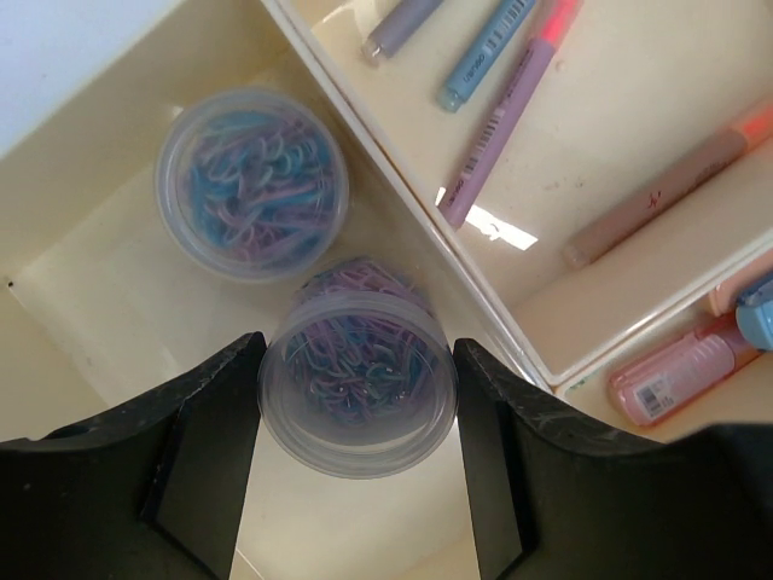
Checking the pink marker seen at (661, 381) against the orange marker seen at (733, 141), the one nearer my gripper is the pink marker.
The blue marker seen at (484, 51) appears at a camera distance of 178 millimeters.
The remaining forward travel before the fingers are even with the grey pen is 112 millimeters.
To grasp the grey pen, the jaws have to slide right.
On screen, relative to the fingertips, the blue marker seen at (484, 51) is higher.
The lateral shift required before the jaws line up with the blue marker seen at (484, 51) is 45 millimeters to the right.
